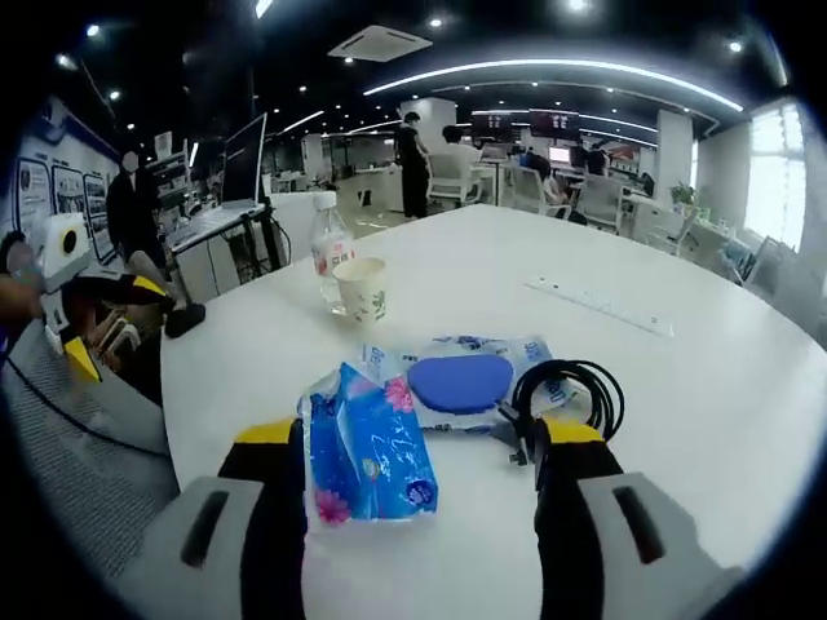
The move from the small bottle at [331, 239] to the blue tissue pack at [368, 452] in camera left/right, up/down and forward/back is 80 millimetres right, 186 millimetres down and 175 millimetres back.
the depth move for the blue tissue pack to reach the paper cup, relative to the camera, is farther
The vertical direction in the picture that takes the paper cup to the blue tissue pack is down.
